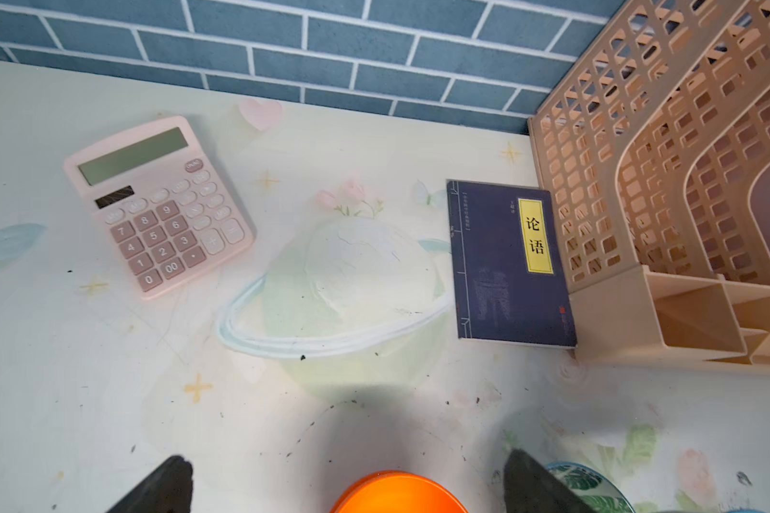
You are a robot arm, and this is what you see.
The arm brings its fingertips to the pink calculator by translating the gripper eighteen centimetres to the left, zero centimetres up and twenty-four centimetres forward.
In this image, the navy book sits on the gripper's right.
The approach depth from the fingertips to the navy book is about twenty-seven centimetres.
